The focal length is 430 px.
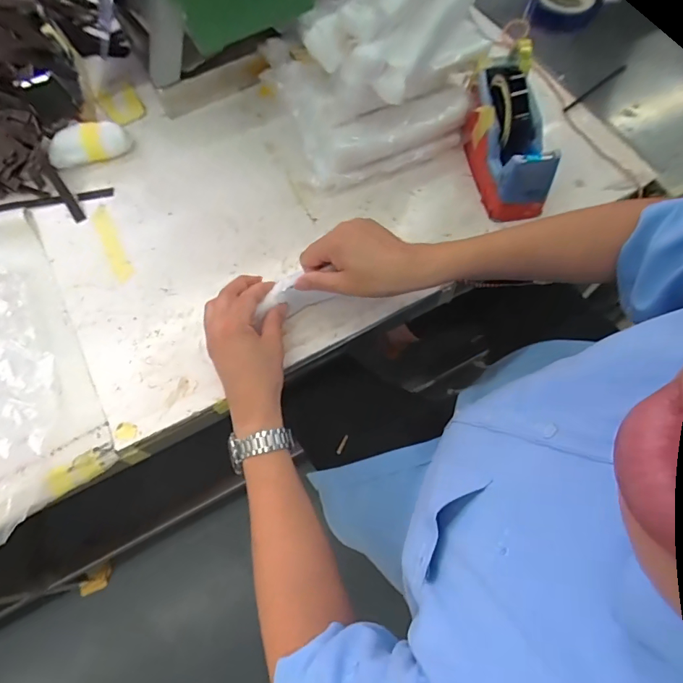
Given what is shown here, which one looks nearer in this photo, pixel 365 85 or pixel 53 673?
pixel 365 85

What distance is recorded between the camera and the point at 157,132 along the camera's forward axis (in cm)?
68.4

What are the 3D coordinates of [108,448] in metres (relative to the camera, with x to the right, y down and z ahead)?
(-0.261, 0.120, 0.488)

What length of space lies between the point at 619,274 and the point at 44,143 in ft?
2.57

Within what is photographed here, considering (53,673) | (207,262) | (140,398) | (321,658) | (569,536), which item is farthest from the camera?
(53,673)

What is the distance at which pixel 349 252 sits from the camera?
1.487 ft

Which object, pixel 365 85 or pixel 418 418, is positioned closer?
pixel 365 85

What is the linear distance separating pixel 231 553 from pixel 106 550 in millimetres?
297

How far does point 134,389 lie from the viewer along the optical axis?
1.691ft

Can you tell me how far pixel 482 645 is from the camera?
20.7 centimetres

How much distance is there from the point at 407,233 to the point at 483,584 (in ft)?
1.50

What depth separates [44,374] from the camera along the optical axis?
20.49 inches

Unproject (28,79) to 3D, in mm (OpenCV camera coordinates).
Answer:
(-444, -371, 616)

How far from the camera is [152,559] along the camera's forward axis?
1129mm

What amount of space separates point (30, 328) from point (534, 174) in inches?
25.65

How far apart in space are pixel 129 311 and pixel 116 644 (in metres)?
1.00

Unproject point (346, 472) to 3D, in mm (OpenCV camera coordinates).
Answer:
(6, 172, 567)

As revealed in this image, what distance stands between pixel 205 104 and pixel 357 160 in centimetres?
31.2

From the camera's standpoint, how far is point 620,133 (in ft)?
2.06

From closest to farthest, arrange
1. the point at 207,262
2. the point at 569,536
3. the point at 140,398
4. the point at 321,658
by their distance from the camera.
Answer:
1. the point at 569,536
2. the point at 321,658
3. the point at 140,398
4. the point at 207,262

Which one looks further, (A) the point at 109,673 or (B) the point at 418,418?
(A) the point at 109,673

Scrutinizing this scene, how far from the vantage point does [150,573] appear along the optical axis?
1121mm

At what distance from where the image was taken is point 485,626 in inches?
8.41
